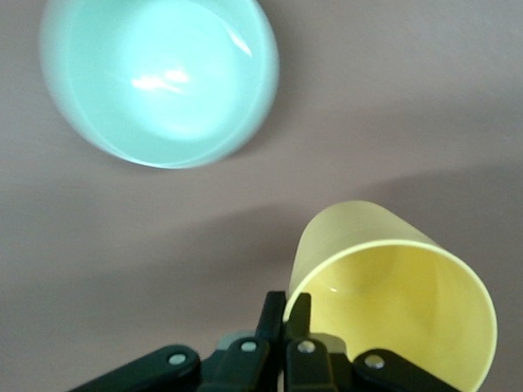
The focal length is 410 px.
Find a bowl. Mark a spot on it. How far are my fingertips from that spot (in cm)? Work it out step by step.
Where the fingertips would meet: pixel (287, 331), depth ≈ 16.4 cm
Bowl: pixel (158, 50), depth ≈ 26.4 cm
Forward = object depth − fingertip depth = 26.4 − 16.4 = 10.0 cm
Right of the fingertips ≈ -9.0 cm
Down from the fingertips ≈ -14.4 cm
Total distance = √(forward² + right² + down²) = √(10.0² + (-9.0)² + (-14.4)²) = 19.7 cm
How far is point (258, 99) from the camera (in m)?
0.267
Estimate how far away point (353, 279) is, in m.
0.250
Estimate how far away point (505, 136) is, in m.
0.294
